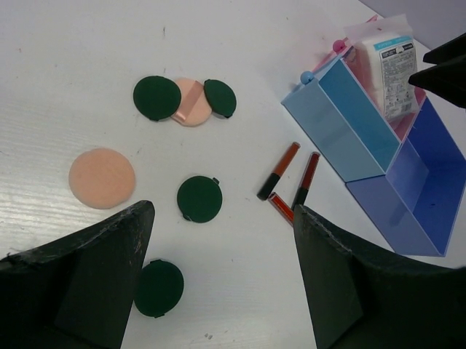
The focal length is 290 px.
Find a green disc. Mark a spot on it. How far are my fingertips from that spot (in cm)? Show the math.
Where the fingertips would meet: pixel (221, 209), depth ≈ 14.9 cm
Green disc: pixel (159, 289), depth ≈ 28.4 cm
Forward = object depth - fingertip depth = 28.4 - 14.9 = 13.5 cm
Right of the fingertips ≈ -6.8 cm
Down from the fingertips ≈ 9.5 cm
Distance = √(forward² + right² + down²) = √(13.5² + (-6.8)² + 9.5²) = 17.9 cm
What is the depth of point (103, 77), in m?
0.301
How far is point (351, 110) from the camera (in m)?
0.442
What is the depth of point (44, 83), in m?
0.272
